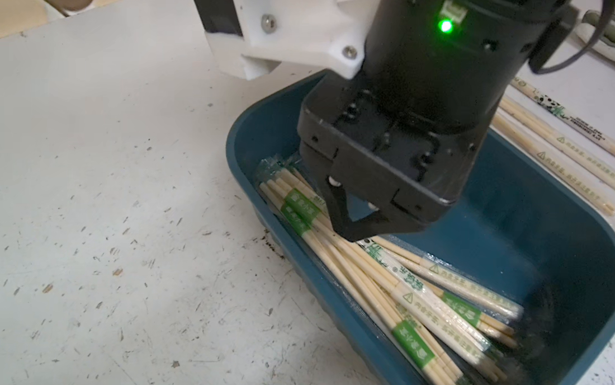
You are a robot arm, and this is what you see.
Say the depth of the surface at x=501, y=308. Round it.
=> Approximately 9 in
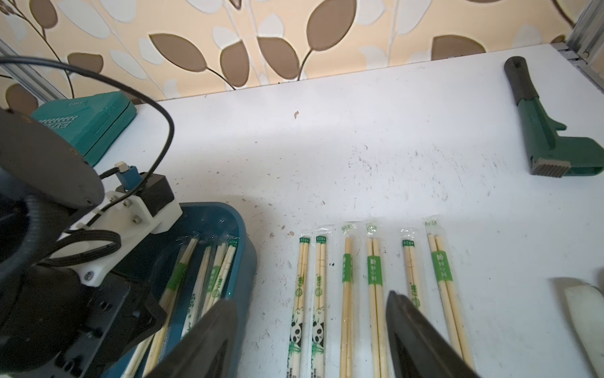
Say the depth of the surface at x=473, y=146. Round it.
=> Approximately 12 in
